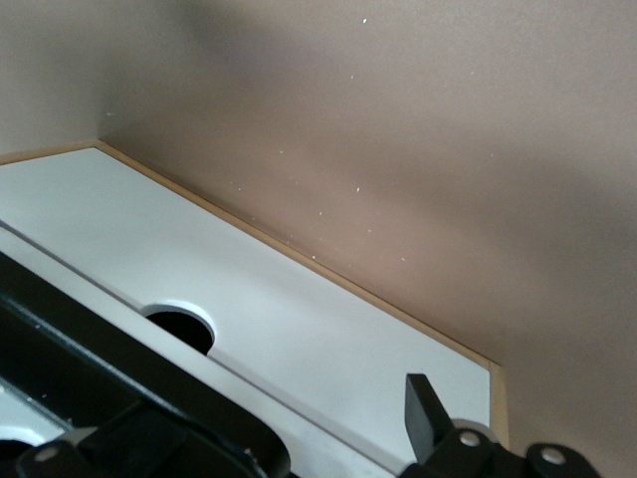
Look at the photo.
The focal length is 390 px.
1. What's the distance from my viewpoint to the black bar handle at x=119, y=389? Roughly is fine.
127 mm.
2. For alignment with the black bar handle at x=119, y=389, what lateral step should the arm take? Roughly is fine.
Left by 57 mm.
3. find the forward offset of the drawer at x=298, y=328 from the fingertips along the gripper's axis
Roughly is fine.
42 mm.
